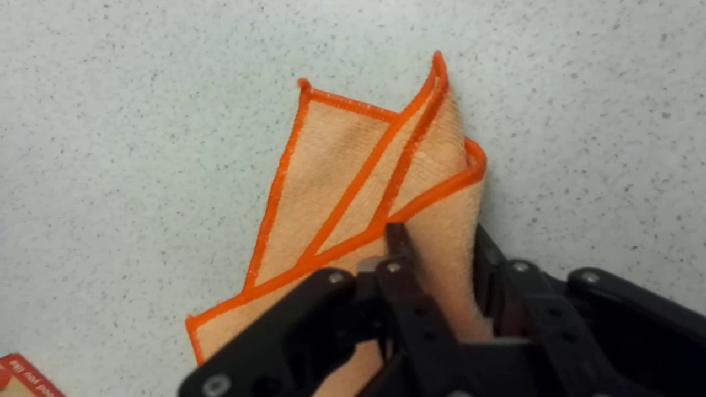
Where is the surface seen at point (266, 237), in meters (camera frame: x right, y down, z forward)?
(-0.045, 0.019, 0.204)

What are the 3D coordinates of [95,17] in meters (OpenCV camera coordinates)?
(-0.144, -0.101, 0.225)

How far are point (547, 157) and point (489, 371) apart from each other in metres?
0.111

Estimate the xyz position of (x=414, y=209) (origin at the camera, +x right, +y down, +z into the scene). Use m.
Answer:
(0.025, 0.004, 0.173)

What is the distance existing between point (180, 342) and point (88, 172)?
11.0 centimetres

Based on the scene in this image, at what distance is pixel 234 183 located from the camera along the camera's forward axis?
208mm

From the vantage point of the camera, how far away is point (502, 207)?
174 mm

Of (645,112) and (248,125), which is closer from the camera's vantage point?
(645,112)

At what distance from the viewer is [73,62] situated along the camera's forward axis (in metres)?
0.230

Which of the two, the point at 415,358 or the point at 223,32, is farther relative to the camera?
the point at 223,32

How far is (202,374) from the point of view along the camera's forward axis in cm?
8.5

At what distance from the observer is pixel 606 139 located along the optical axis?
16.3cm

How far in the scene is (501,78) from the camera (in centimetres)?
17.2

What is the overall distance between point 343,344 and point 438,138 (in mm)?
95

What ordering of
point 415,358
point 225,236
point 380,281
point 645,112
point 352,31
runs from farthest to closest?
1. point 225,236
2. point 352,31
3. point 645,112
4. point 380,281
5. point 415,358

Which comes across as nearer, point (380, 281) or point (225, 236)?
point (380, 281)

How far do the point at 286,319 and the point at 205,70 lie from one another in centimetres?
15.7

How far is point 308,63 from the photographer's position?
0.194 metres

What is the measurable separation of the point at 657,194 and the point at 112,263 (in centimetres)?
26.9

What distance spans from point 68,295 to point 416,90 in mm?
231

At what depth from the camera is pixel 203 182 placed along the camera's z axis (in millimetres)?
212

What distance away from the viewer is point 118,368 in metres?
0.232

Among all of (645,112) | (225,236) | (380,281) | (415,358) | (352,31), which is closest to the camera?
(415,358)
